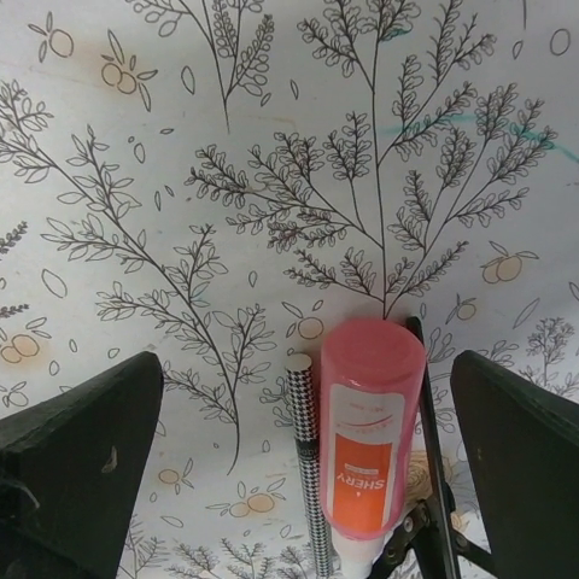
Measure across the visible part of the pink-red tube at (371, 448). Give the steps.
Actual size: about 3.0 cm
Endpoints: (320, 447), (411, 449)
Size in pixels = sqrt((411 - 320)^2 + (449 - 447)^2) = 91 px
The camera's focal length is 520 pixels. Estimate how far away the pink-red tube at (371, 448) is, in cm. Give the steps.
Distance = focal length * actual size / size in pixels = 520 * 3.0 / 91 = 17.1 cm
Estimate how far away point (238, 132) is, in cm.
14.1
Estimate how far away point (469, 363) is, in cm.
13.1
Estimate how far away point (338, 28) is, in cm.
13.0
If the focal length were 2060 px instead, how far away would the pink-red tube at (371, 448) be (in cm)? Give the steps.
Distance = focal length * actual size / size in pixels = 2060 * 3.0 / 91 = 67.9 cm
